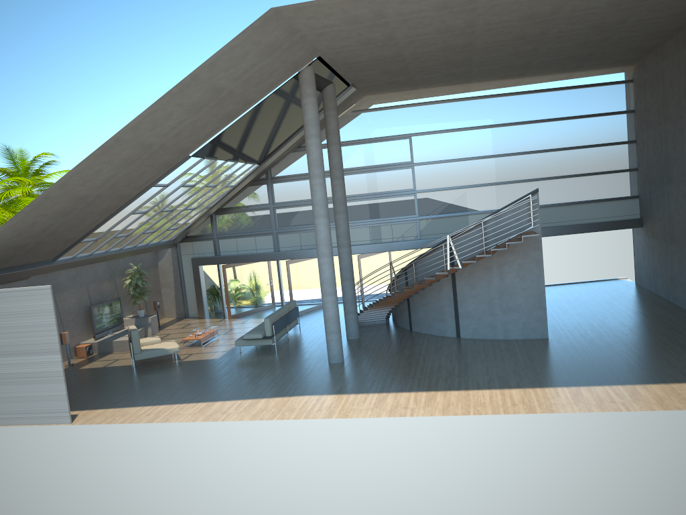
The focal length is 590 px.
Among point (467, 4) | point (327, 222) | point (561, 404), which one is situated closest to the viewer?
point (561, 404)

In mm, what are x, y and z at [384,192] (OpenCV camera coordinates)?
(1396, -2155, 19803)

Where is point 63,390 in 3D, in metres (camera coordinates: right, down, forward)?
(-5.47, 2.60, 11.62)

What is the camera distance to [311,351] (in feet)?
50.7

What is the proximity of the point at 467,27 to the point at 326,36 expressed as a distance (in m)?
2.97

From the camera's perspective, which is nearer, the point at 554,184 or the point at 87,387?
the point at 87,387

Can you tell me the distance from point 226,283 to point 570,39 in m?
13.4

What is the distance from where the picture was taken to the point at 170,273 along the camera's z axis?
2265 cm

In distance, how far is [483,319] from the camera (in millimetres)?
14871

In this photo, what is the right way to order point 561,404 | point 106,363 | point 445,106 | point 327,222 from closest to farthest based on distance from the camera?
1. point 561,404
2. point 327,222
3. point 106,363
4. point 445,106

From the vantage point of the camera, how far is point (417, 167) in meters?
19.6

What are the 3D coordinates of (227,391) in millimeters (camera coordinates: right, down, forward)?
(-2477, 2879, 12735)

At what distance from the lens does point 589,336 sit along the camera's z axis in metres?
14.2

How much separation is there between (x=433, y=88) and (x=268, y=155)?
5.79 metres

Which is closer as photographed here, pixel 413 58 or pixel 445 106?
pixel 413 58

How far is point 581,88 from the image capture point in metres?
19.2

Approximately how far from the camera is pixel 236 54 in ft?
35.4

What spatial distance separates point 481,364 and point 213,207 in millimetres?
11335

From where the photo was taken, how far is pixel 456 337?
50.4 feet

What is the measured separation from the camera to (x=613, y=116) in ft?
63.1

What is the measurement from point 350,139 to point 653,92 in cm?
915

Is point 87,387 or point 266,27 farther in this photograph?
point 87,387

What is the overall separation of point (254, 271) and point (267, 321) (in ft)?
21.9
